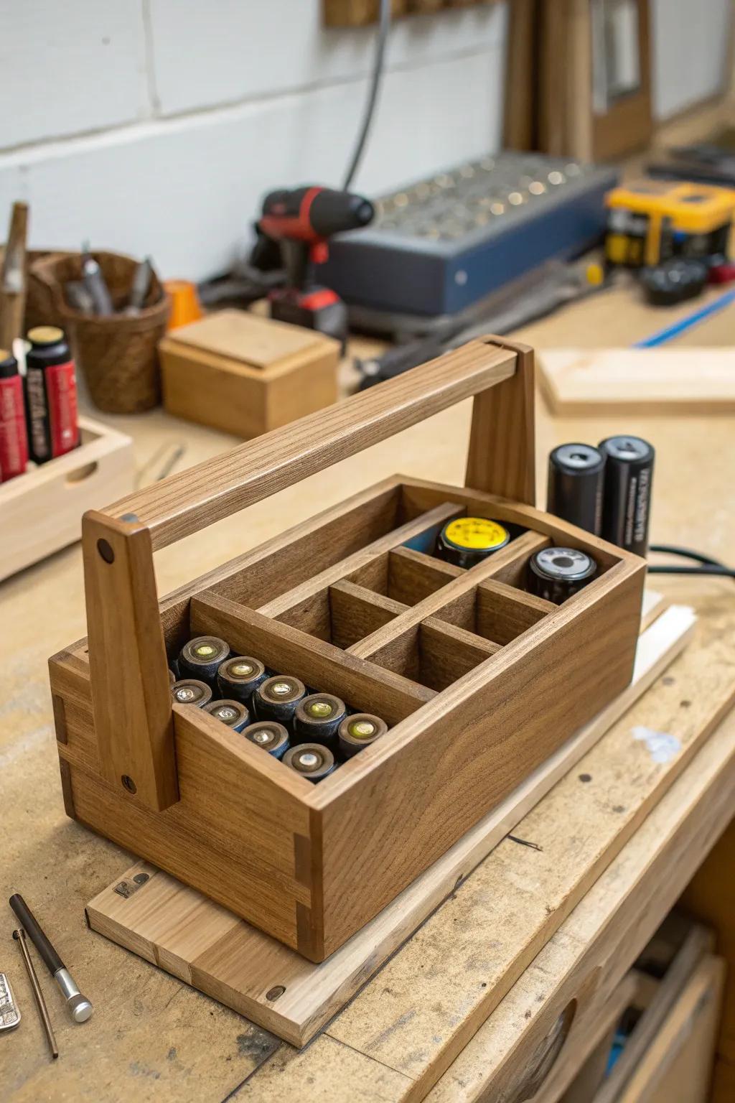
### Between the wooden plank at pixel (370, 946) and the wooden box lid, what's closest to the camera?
wooden plank

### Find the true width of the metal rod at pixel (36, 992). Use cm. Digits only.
0.4

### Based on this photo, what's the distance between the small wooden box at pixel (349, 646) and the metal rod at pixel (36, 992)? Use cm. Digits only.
30.9

